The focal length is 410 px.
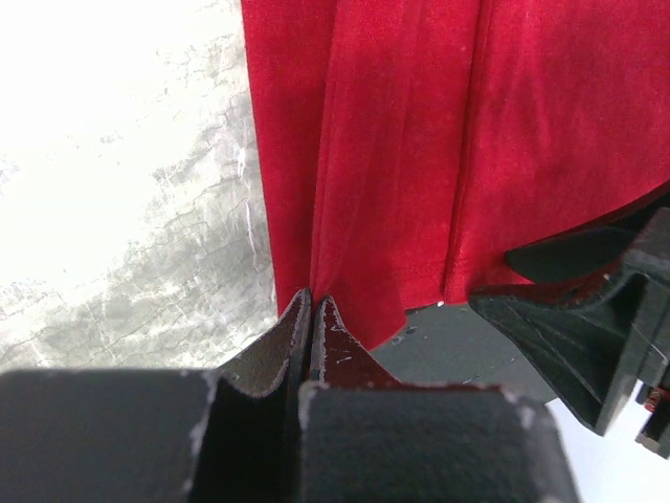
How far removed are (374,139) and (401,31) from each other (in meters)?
0.043

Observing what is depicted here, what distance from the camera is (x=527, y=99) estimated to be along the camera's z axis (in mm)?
195

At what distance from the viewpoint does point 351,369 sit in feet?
0.265

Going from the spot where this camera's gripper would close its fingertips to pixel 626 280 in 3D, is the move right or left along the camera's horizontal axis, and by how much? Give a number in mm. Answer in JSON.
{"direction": "right", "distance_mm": 87}

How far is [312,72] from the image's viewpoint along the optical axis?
0.533 feet

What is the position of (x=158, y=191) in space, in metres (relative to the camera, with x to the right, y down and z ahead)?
(-0.071, -0.026, 0.166)

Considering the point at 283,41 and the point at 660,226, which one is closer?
the point at 660,226

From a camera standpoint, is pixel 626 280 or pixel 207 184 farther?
pixel 207 184

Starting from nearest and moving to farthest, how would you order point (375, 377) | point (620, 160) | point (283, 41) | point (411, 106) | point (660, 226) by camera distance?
point (375, 377) → point (660, 226) → point (283, 41) → point (411, 106) → point (620, 160)

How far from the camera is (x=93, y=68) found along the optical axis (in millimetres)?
145

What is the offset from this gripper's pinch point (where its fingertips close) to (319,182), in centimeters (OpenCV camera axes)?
(0.1, -4.5, 0.9)

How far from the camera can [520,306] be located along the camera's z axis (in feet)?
0.559

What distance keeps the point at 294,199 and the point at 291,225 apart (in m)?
0.012

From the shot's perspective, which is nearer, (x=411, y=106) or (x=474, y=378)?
(x=411, y=106)

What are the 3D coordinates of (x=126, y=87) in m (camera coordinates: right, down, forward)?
(-0.076, -0.061, 0.150)

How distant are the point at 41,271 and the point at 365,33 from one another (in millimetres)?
159

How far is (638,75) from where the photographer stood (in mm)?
211

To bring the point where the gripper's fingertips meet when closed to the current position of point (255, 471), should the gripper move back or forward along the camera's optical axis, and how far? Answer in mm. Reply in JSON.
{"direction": "back", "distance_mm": 94}

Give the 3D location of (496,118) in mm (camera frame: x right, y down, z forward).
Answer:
(77, -64, 192)

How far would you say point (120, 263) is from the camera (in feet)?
0.561

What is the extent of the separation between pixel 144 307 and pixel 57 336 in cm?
3.7

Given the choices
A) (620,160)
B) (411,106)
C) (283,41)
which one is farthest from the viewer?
(620,160)

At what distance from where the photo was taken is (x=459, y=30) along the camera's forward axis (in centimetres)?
17.4

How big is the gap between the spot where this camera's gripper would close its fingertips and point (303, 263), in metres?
0.043

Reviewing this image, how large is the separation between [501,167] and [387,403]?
197 millimetres

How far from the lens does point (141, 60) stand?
148 mm

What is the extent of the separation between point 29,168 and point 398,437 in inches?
6.81
